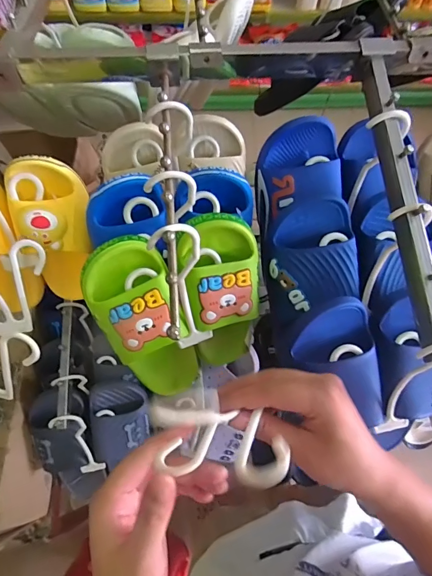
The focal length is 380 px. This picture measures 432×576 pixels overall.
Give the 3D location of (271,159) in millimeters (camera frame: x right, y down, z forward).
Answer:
(70, -162, 476)

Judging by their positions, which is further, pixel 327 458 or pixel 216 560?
pixel 216 560

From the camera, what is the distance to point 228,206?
17.28 inches

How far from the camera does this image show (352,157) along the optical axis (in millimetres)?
479

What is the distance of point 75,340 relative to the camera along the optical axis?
691 millimetres

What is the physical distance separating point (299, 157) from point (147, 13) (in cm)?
178.5

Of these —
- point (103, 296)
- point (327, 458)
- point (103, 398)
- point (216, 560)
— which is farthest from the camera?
point (103, 398)

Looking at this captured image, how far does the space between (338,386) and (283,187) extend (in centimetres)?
26.0

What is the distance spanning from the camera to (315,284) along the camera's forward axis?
43.2 centimetres

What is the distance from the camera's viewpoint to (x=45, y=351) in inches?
28.68

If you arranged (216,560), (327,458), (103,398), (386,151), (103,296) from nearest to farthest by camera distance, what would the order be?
(327,458) → (386,151) → (103,296) → (216,560) → (103,398)

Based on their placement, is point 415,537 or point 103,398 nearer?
point 415,537

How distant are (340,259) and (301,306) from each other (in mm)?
68

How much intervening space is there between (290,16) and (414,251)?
82.83 inches

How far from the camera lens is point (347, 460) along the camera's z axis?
298 mm

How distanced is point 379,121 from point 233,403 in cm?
29.6

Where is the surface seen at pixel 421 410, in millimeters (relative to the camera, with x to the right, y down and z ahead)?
(219, 130, 400)

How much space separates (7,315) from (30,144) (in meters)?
0.63

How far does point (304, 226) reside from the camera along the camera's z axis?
17.10 inches

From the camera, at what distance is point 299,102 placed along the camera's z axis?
0.75m

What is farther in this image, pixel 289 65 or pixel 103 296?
pixel 289 65

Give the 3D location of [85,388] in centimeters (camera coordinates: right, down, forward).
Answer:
(-22.9, 17.6, 65.8)

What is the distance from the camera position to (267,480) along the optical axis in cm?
24.6
